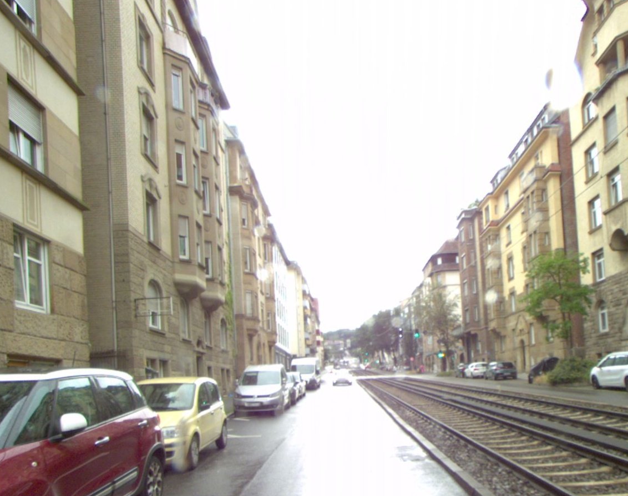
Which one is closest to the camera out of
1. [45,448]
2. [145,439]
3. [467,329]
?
[45,448]

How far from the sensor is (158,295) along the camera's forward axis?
2004 centimetres

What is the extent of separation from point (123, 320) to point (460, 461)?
12.5m

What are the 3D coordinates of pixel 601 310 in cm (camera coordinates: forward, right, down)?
(3099, 1826, 389)

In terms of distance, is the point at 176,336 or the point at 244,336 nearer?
the point at 176,336

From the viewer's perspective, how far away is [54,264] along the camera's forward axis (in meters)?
12.8

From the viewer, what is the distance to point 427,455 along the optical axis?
821cm

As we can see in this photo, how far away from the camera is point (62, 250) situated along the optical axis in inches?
529

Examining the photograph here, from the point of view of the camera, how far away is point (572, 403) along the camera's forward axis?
50.7 feet

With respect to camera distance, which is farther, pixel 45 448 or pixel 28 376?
pixel 28 376

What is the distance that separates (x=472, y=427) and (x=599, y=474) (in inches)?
237

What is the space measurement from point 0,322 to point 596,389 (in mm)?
22361

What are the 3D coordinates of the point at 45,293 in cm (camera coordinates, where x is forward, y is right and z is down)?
(1244, -632, 118)

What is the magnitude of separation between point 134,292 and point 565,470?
1432 centimetres

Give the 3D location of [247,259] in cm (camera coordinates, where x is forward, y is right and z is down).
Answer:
(4106, -511, 118)

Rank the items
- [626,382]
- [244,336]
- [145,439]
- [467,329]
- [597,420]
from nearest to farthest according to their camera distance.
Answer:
[145,439], [597,420], [626,382], [244,336], [467,329]

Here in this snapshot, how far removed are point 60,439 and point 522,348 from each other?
45604 millimetres

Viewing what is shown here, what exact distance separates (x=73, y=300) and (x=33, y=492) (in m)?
10.8

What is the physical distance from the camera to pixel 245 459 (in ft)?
30.0

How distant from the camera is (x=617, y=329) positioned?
28355mm

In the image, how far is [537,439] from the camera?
9.32 meters

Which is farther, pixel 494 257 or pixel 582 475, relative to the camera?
pixel 494 257

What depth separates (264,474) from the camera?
765 centimetres
